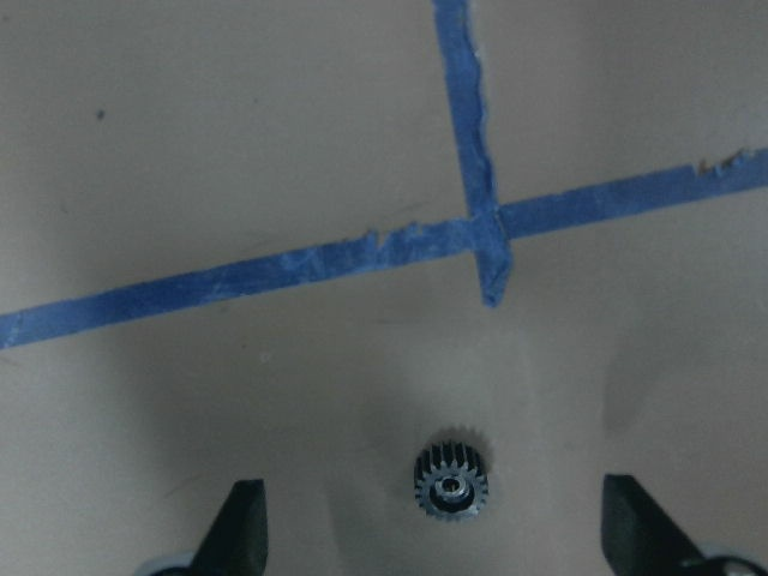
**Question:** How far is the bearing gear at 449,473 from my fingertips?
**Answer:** It's 0.8 cm.

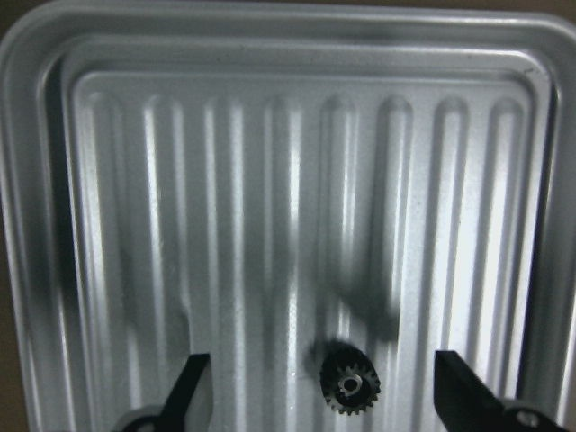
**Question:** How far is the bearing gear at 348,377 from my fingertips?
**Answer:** It's 1.1 cm.

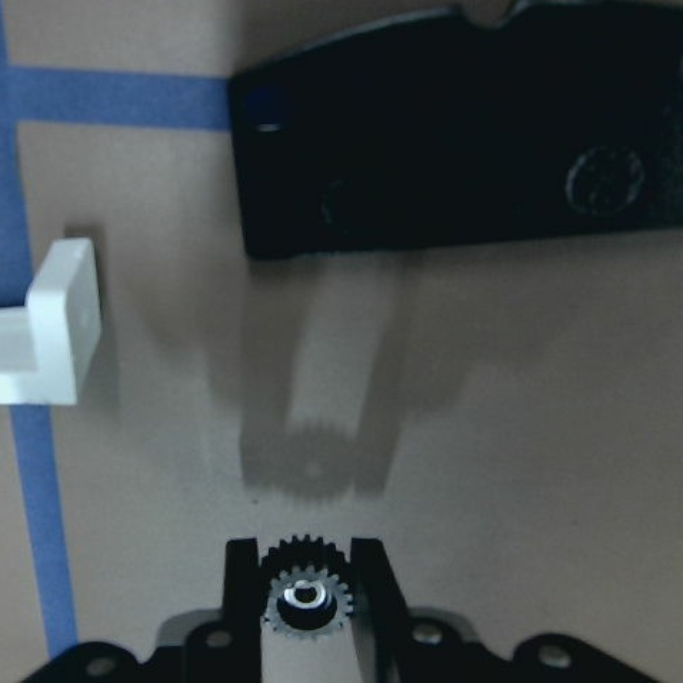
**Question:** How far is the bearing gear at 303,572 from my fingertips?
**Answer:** It's 1.0 cm.

